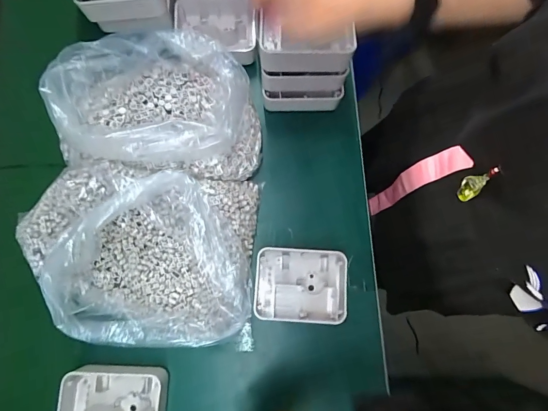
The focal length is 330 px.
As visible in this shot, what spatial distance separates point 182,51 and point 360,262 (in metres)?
0.414

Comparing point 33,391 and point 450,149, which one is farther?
point 33,391

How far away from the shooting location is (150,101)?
21.11 inches

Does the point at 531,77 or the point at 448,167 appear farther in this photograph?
the point at 448,167

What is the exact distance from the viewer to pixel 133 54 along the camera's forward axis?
0.509 meters

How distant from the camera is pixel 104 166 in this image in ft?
1.531

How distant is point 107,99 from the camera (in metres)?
0.511

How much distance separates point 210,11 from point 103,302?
0.488m

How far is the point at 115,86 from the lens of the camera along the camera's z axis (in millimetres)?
514

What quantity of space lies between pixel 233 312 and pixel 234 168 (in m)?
0.207

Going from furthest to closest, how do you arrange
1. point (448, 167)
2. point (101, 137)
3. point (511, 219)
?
point (101, 137), point (448, 167), point (511, 219)

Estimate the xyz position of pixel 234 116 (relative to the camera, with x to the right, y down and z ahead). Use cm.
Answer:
(-5.6, -12.7, 47.4)

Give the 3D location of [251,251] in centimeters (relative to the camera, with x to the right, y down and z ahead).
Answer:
(-3.4, 6.9, 49.7)

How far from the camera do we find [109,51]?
48.7 cm

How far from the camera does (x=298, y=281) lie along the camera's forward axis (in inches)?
19.55

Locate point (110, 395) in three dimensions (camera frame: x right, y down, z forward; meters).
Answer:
(-0.222, 0.258, 0.454)

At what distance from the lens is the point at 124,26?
1.744ft

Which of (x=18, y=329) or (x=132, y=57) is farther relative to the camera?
(x=18, y=329)

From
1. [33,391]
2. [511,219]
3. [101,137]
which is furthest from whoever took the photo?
[33,391]

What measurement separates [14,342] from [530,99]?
1023mm

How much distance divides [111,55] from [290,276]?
0.420 metres

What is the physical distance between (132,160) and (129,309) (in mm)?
203

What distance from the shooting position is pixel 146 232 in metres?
0.478
